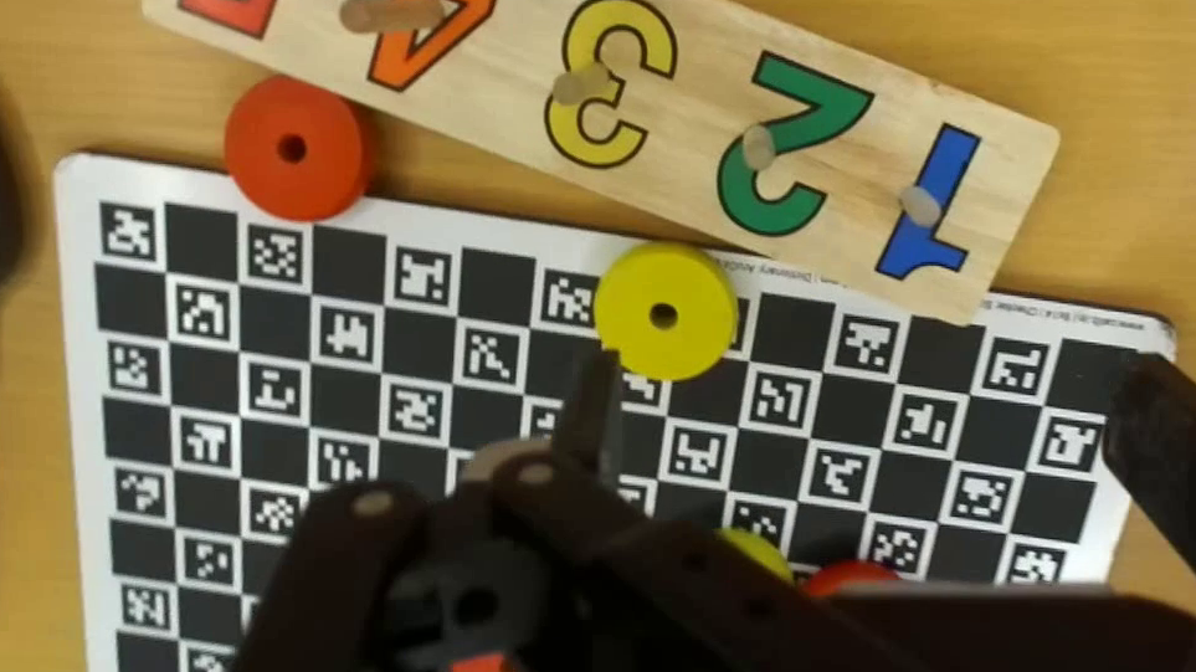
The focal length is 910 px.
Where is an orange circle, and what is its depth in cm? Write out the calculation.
Position in the image: (297, 142)
Edges: (226, 126), (369, 178)
Apparent span = √((369 - 226)² + (178 - 126)²) = 152 px
Actual span ≈ 3.7 cm
Depth = focal length · actual span / apparent span = 910 · 3.7 / 152 = 22.2 cm
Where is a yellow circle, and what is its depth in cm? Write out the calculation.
Position in the image: (667, 299)
Edges: (594, 311), (737, 311)
Apparent span = 737 - 594 = 143 px
Actual span ≈ 3.6 cm
Depth = focal length · actual span / apparent span = 910 · 3.6 / 143 = 22.9 cm
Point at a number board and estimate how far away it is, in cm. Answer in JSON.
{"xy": [722, 70], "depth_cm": 21.1}
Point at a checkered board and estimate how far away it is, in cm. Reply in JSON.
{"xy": [302, 355], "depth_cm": 25.1}
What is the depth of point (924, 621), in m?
0.091
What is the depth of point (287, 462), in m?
0.261
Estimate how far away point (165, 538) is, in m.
0.271
